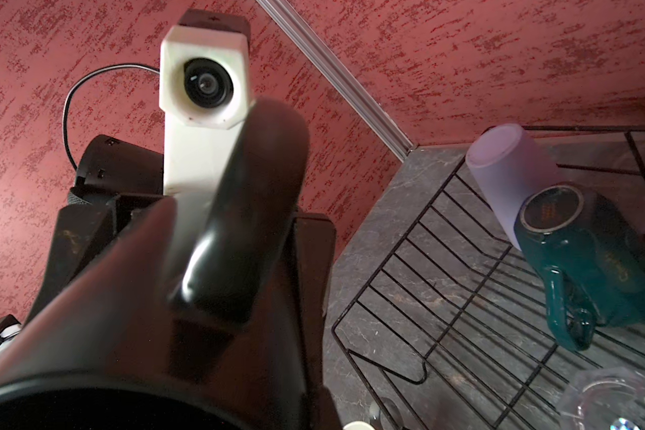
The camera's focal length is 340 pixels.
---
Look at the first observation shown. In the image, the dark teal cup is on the right.
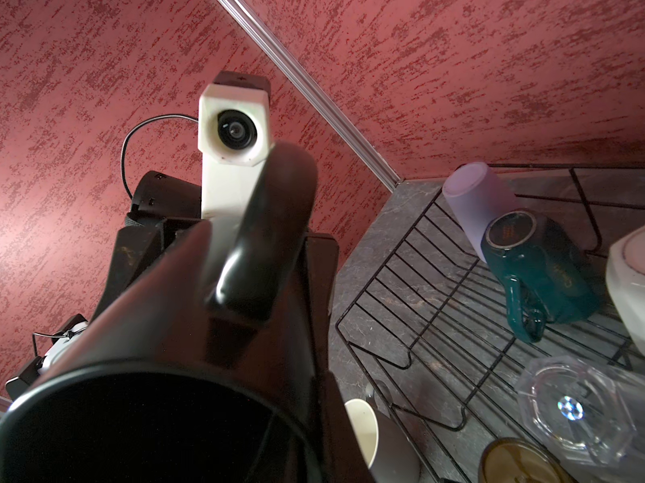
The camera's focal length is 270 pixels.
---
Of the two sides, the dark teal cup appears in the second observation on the right.
